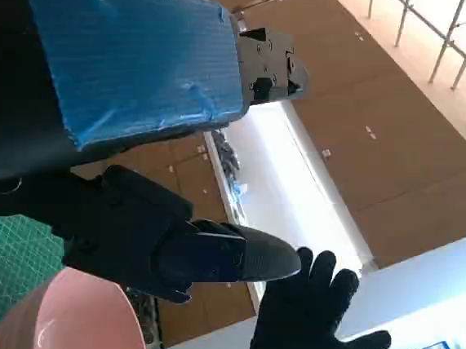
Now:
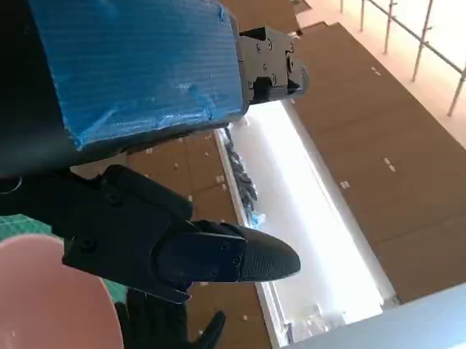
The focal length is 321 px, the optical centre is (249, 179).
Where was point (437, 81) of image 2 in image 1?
[420, 48]
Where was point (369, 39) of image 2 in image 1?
[353, 2]
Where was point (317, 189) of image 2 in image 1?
[300, 158]
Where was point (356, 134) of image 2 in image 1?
[338, 103]
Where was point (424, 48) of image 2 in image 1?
[408, 12]
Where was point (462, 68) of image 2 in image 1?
[445, 34]
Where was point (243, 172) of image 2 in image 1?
[224, 141]
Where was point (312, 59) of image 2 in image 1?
[295, 24]
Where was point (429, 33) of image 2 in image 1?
out of view
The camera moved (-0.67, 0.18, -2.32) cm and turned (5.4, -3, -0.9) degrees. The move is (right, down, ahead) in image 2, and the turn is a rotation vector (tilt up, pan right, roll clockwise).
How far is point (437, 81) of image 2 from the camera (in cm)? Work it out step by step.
Match in image 1: (420, 48)
Lens distortion: small
Without the rotation = (420, 48) rotated by (-5.4, 3, 0.9) degrees = (438, 82)
Shift in x = 438 - 437 = 1 px, too small to triangulate
Depth by eye ≈ 290.3 cm
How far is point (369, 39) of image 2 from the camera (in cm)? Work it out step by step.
Match in image 1: (353, 2)
Lens distortion: small
Without the rotation = (353, 2) rotated by (-5.4, 3, 0.9) degrees = (369, 39)
Shift in x = 369 - 369 = 0 px, too small to triangulate
Depth by eye ≈ 343.2 cm
